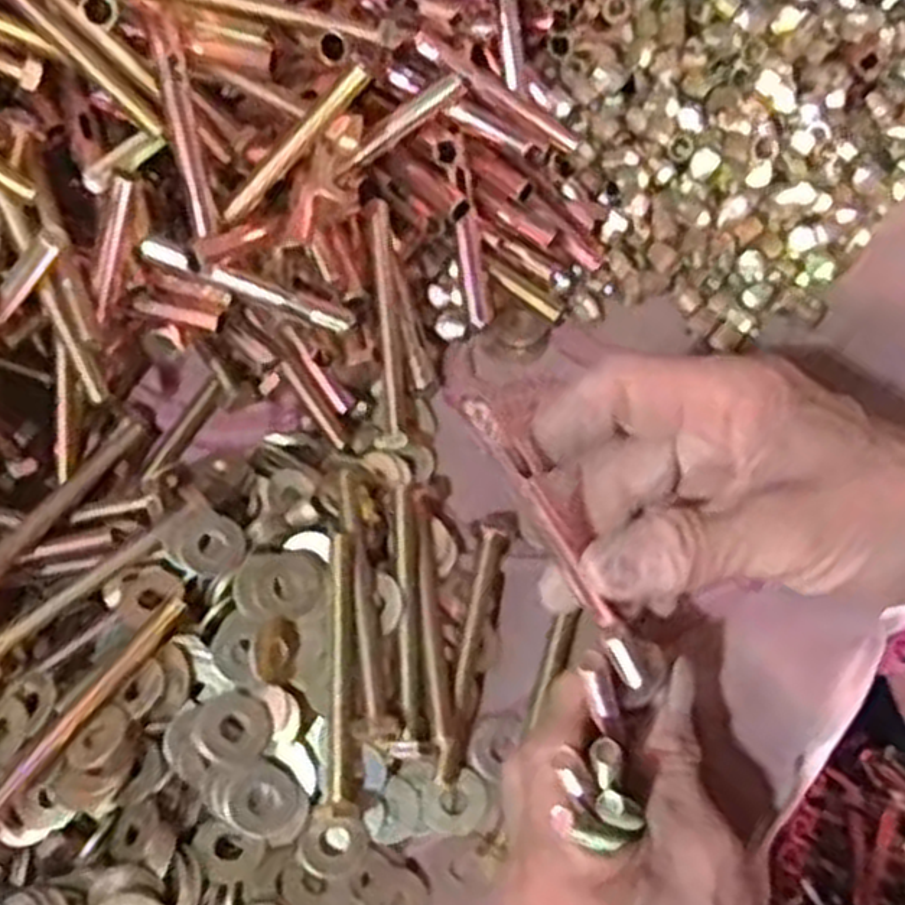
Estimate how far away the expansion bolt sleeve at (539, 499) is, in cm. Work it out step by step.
Edge pixels: (473, 396), (614, 630)
True size ≈ 8.3 cm
Apparent size = √((614 - 473)² + (630 - 396)²) = 273 px
Focal length ≈ 1140 px
Depth = focal length × true size / apparent size = 1140 × 8.3 / 273 = 34.7 cm
